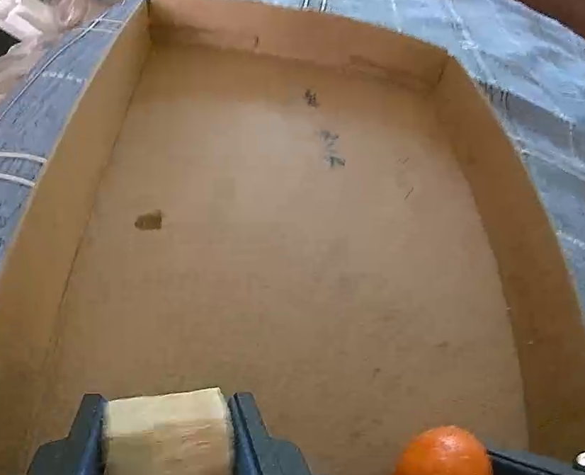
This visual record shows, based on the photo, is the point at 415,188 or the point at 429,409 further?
the point at 415,188

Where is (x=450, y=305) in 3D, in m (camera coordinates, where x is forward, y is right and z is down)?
(0.177, 0.069, 0.026)

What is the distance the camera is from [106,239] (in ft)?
0.513

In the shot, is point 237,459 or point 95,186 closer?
point 237,459

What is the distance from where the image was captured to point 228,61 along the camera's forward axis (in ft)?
0.837

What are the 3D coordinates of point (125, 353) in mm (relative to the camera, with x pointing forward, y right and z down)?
(131, -54, 38)

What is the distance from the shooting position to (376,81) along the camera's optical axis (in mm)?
278

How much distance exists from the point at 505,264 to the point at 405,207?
0.059 metres

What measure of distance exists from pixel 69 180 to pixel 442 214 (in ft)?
0.555

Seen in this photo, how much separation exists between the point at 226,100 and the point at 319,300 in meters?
0.126

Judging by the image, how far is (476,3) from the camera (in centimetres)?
49.6

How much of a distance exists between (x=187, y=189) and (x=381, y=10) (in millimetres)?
320

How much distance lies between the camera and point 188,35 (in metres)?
0.254

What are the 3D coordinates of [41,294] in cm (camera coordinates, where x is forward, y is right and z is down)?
(12.1, -7.9, 1.7)

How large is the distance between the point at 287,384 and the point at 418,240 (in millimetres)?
94

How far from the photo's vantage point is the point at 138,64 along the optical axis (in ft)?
0.733

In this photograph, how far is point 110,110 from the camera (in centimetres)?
18.3

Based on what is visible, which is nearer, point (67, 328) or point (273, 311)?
point (67, 328)

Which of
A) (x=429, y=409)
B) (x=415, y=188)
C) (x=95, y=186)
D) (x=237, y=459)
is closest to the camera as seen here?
(x=237, y=459)

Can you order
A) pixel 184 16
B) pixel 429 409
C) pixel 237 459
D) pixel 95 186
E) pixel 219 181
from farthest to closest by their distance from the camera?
pixel 184 16 → pixel 219 181 → pixel 95 186 → pixel 429 409 → pixel 237 459

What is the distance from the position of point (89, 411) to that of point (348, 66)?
0.259 metres

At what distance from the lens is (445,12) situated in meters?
0.430

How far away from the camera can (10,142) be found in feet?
0.560
